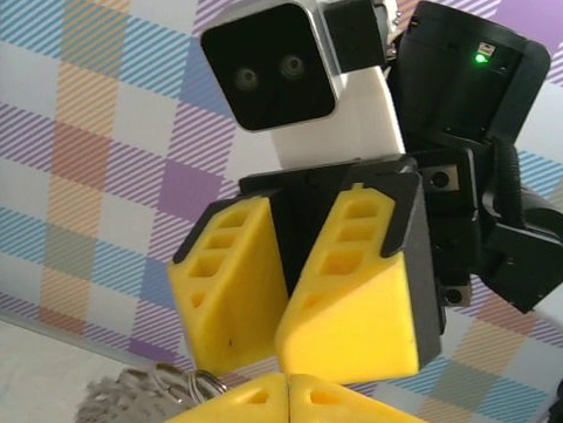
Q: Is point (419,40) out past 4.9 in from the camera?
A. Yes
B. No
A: A.
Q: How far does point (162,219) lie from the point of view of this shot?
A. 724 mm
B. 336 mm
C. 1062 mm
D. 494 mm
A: A.
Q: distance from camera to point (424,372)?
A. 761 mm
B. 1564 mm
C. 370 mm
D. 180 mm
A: A.
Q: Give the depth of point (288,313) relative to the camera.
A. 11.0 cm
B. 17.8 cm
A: A.
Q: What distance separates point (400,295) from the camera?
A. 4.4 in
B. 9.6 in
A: A.
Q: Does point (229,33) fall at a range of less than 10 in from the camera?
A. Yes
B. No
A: A.
